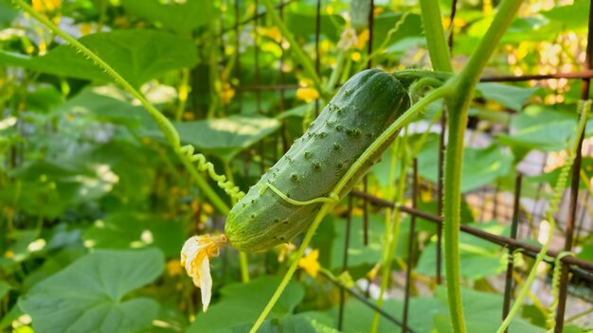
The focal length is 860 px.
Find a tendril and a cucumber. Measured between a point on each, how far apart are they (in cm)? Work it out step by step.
Tendril: at (296, 201), depth ≈ 36.9 cm
Cucumber: at (317, 162), depth ≈ 37.2 cm
Offset across the image ≈ 2.0 cm
Depth offset = 37.2 − 36.9 = 0.3 cm
Total distance = √(offset across the image² + depth offset²) = √(2.0² + 0.3²) = 2.0 cm
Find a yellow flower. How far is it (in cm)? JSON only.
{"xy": [202, 262], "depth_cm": 36.3}
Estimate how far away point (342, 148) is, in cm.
37.4
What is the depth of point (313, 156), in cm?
37.4
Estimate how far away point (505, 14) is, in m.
0.324
